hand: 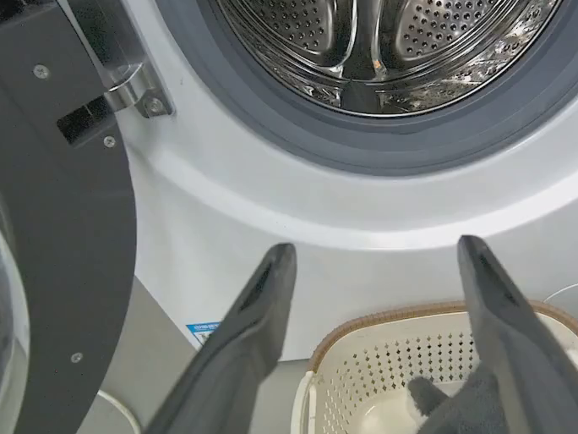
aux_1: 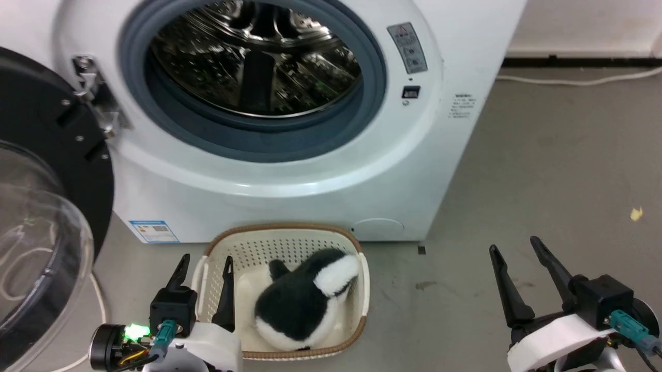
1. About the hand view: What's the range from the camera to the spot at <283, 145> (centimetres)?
About 36.2 cm
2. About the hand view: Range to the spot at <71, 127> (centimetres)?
About 29.1 cm
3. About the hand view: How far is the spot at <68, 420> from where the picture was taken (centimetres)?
About 32.8 cm
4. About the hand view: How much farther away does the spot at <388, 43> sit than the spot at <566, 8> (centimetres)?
About 31.8 cm
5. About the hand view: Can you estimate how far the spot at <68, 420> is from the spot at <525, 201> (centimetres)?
About 41.8 cm
